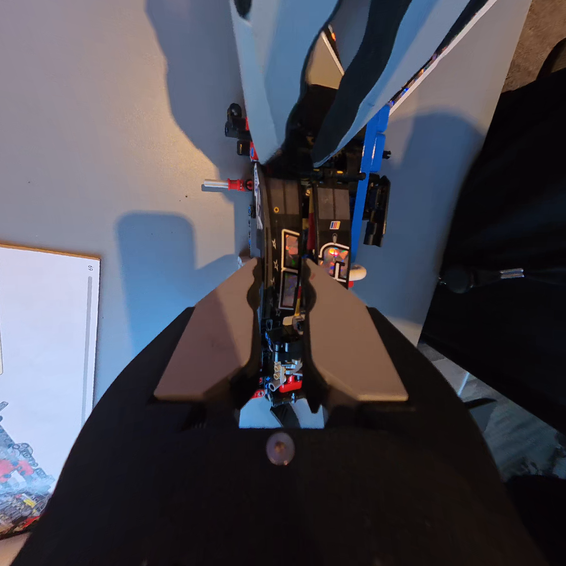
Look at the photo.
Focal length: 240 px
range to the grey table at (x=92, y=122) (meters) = 0.14
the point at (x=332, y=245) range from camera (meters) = 0.14
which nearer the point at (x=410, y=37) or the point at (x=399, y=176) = point at (x=410, y=37)
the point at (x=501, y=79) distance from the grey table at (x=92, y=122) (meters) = 0.35
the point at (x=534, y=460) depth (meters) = 3.00
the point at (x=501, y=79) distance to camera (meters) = 0.23
